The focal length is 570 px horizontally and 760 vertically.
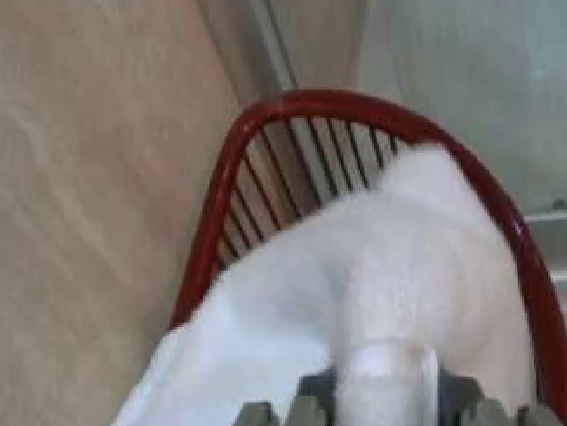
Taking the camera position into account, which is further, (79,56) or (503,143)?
(503,143)

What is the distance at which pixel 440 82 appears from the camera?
46.5 cm

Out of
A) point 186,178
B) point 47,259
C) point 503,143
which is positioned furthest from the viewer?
point 503,143

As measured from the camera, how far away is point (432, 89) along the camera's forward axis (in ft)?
1.55

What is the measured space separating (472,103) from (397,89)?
6.5cm

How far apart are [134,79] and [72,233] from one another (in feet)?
0.28

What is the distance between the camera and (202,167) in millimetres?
423

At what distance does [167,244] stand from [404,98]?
22.2 centimetres

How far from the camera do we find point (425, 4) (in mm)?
426

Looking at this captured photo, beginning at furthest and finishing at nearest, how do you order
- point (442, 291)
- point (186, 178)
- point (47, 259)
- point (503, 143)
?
1. point (503, 143)
2. point (186, 178)
3. point (47, 259)
4. point (442, 291)

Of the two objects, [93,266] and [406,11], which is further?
[406,11]

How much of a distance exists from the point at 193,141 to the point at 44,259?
143 millimetres

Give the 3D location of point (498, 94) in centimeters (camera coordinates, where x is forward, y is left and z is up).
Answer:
(46.0, -18.1, 7.5)

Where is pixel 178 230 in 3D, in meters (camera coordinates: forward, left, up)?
(0.393, 0.068, -0.008)

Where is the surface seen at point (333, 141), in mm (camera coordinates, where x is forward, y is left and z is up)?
(424, -38, 40)

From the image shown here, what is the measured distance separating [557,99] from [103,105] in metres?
0.35

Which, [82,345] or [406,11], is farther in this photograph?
[406,11]

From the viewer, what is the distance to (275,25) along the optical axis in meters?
0.45

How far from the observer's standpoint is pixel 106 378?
330 millimetres

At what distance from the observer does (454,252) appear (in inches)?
8.51

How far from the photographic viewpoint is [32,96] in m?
0.29

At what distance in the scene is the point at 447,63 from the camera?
45.3cm

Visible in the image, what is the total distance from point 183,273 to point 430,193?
207 mm
